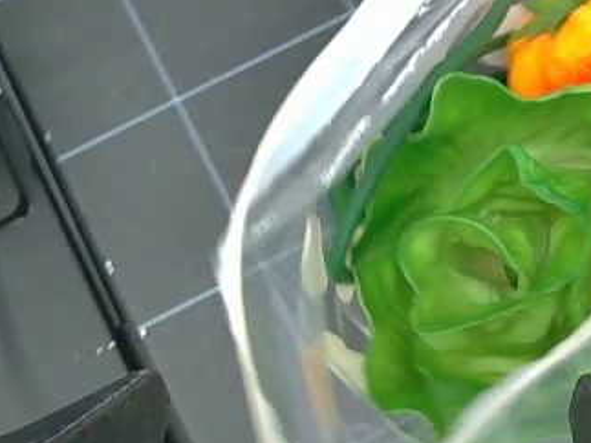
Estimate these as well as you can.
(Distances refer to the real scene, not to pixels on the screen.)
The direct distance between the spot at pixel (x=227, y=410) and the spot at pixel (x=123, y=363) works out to 5.9cm.
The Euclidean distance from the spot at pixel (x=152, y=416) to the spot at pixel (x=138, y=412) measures 0.9cm.
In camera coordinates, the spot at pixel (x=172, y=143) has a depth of 40.1cm.
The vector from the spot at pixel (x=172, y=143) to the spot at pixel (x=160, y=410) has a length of 27.3cm.
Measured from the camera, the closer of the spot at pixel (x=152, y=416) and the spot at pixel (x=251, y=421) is the spot at pixel (x=152, y=416).
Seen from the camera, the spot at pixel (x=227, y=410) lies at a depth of 36.1cm.
